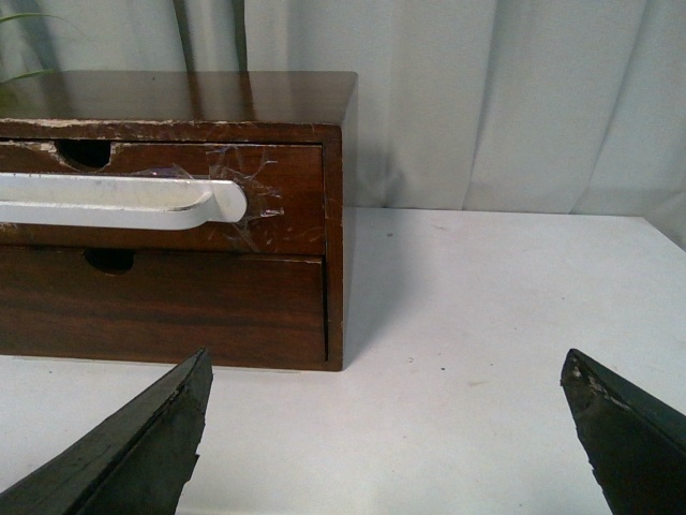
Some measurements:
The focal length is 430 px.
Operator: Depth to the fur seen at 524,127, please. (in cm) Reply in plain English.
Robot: This photo doesn't show any fur.
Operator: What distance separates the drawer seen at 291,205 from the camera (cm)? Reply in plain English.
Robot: I'd say 29.0 centimeters.
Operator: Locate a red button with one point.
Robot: This photo doesn't show any red button.
